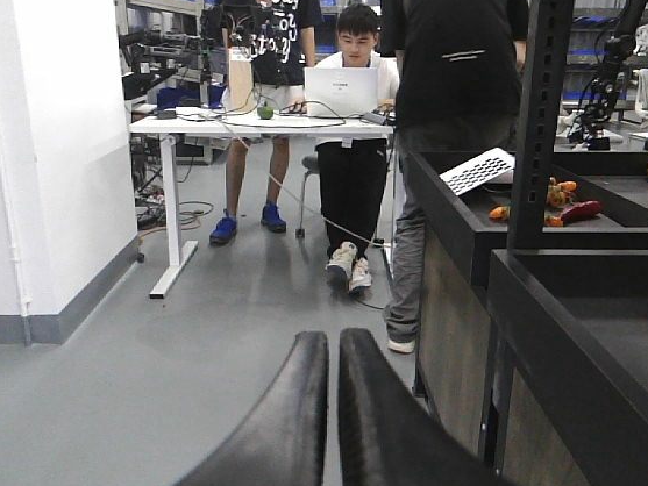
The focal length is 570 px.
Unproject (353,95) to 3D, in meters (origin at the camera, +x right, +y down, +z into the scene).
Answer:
(0.123, -0.630, 2.449)

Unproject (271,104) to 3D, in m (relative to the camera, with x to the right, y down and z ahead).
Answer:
(-0.275, -0.726, 2.989)

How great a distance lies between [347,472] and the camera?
0.342 feet

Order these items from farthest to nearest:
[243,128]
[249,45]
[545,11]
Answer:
1. [249,45]
2. [243,128]
3. [545,11]

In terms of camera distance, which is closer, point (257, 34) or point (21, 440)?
point (21, 440)

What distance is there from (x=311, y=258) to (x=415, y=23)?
4.559 feet

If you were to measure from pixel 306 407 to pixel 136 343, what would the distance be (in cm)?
215.5

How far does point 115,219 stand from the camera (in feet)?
8.605

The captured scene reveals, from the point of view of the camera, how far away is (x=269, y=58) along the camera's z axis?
288.6cm

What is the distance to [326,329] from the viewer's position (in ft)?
7.247

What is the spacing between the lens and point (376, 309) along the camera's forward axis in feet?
7.802

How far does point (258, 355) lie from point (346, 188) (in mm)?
1039

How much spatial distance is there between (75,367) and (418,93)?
145.8cm

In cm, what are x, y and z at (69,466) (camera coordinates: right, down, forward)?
(-65.4, 57.5, 151.1)

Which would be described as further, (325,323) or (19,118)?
(325,323)

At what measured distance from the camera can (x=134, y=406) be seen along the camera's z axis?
68.90 inches

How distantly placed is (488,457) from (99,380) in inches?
50.85

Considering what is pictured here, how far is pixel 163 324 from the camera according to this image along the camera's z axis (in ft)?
7.354

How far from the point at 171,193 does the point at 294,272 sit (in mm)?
678

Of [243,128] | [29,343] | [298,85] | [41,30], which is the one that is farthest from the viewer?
[298,85]

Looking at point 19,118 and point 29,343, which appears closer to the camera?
point 19,118

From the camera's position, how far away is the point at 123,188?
2.716 metres

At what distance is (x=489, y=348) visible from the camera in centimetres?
107.4
